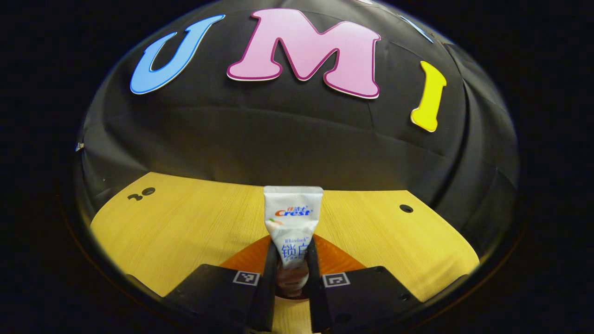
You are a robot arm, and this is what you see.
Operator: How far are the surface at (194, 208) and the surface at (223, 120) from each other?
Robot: 0.248m.
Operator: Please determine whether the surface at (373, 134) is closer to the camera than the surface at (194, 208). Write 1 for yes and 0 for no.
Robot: 0
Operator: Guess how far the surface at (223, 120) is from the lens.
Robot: 0.302m.
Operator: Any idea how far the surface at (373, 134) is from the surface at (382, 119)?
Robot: 0.052m.
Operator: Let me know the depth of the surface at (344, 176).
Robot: 0.427m.
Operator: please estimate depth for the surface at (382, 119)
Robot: 0.315m.
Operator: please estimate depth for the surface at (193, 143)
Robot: 0.328m.
